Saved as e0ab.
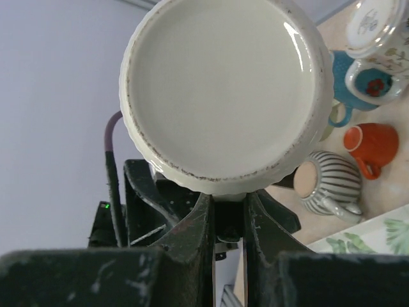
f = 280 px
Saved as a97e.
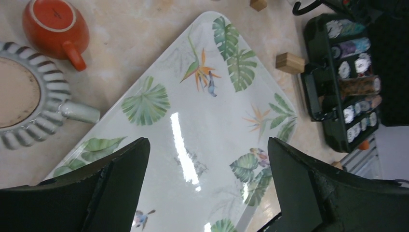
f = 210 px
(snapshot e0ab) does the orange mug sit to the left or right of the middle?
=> Right
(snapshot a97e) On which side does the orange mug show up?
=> Left
